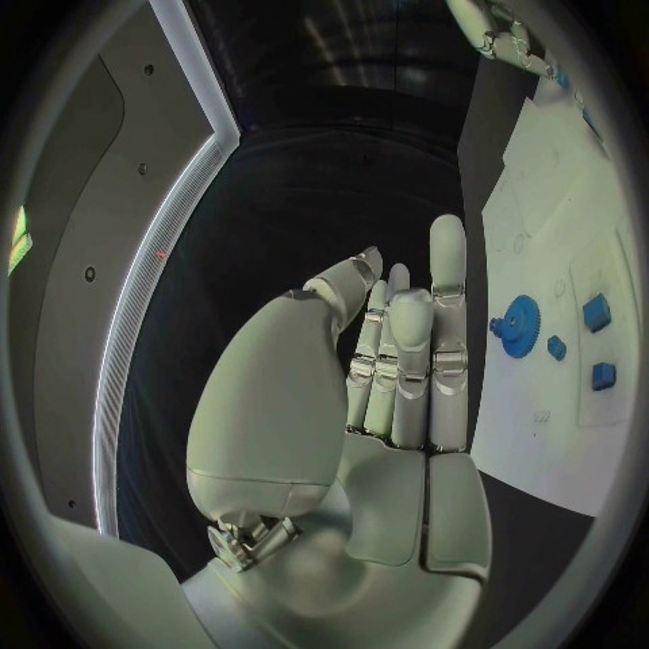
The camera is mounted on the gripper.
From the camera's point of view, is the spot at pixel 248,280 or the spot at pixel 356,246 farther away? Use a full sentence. Of the two, the spot at pixel 356,246 and the spot at pixel 248,280, the farther is the spot at pixel 248,280.
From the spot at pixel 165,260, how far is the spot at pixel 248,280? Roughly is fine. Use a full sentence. A string stretched from the spot at pixel 165,260 to the spot at pixel 248,280 would measure 1.09 metres.
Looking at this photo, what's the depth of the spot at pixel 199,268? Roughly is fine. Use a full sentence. In this image, the depth of the spot at pixel 199,268 is roughly 0.92 metres.
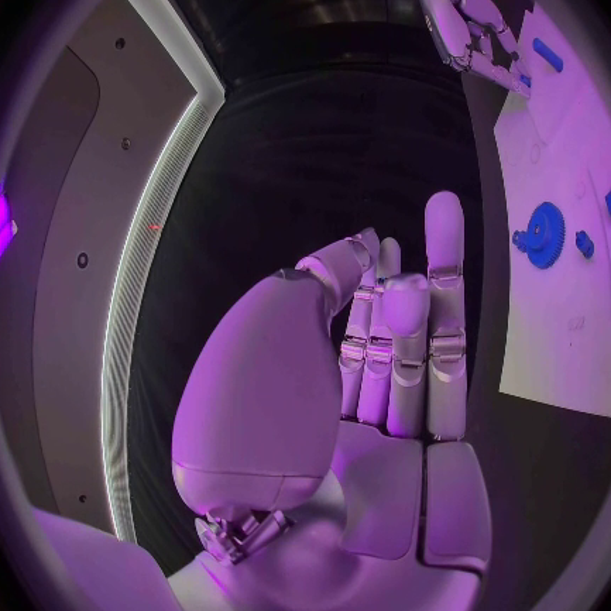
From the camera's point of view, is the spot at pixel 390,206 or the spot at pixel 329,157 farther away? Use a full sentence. Of the two, the spot at pixel 329,157 and the spot at pixel 390,206, the farther is the spot at pixel 329,157.
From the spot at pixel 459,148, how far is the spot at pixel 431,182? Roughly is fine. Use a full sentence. A string stretched from the spot at pixel 459,148 to the spot at pixel 431,182 would measure 0.20 metres.
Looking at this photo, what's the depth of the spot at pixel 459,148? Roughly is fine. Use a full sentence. In this image, the depth of the spot at pixel 459,148 is roughly 0.48 metres.
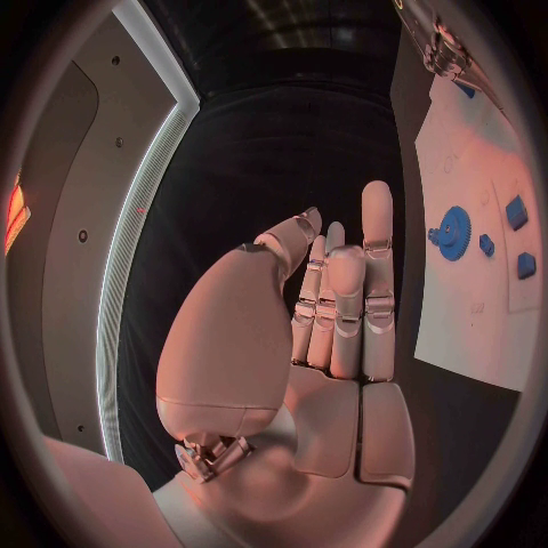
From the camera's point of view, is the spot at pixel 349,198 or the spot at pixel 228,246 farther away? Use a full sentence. Of the two, the spot at pixel 228,246 and the spot at pixel 349,198, the farther is the spot at pixel 228,246.
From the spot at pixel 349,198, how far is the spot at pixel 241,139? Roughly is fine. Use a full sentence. A string stretched from the spot at pixel 349,198 to the spot at pixel 241,139 would measure 0.75 metres.
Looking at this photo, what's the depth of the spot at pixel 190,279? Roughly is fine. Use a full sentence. In this image, the depth of the spot at pixel 190,279 is roughly 0.76 metres.
